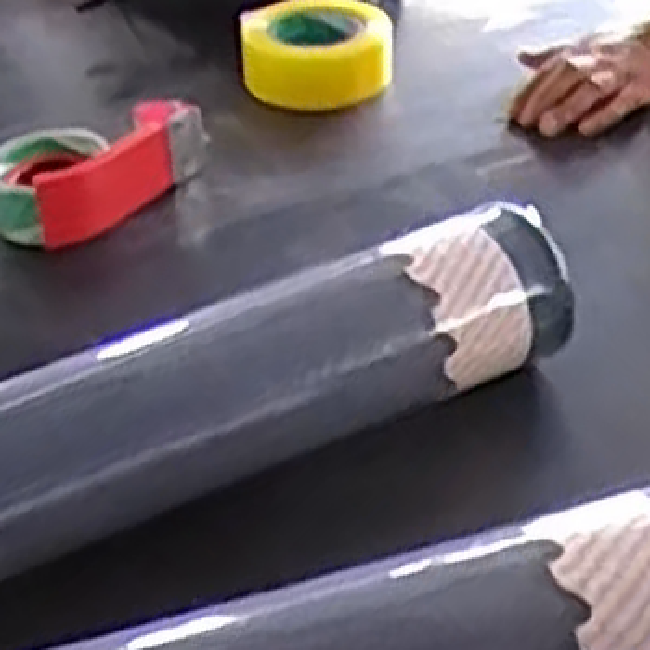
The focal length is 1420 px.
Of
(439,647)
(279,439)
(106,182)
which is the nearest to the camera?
(439,647)

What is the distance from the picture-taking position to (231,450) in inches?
30.22

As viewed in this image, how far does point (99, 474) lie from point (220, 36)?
27.20 inches

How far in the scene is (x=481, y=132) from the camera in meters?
1.14

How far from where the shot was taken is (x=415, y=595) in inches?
23.29

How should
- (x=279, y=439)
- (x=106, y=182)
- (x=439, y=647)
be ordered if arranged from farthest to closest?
(x=106, y=182), (x=279, y=439), (x=439, y=647)

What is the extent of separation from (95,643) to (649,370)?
0.42 meters

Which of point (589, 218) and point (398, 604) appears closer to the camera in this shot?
point (398, 604)

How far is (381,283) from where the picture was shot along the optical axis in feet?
2.62

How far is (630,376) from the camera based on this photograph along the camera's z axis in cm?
86.2

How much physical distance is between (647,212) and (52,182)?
43.7 centimetres

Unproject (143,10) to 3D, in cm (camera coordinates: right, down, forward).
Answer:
(-16.4, -28.5, 128.9)

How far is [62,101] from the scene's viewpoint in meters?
1.29

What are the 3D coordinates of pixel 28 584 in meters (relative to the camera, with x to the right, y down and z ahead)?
(-0.154, 0.134, 0.727)

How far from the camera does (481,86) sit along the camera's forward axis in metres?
1.17

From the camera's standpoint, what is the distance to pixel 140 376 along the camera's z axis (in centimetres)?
74.5

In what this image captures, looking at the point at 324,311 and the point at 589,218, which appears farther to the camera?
the point at 589,218

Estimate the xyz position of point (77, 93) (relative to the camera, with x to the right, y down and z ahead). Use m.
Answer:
(-0.226, -0.211, 1.293)

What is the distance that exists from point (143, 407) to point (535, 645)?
0.25 meters

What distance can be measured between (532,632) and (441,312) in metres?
0.25

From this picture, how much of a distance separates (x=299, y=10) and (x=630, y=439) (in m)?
0.54

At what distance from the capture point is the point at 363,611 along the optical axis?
588mm

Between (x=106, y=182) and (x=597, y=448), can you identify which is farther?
(x=106, y=182)
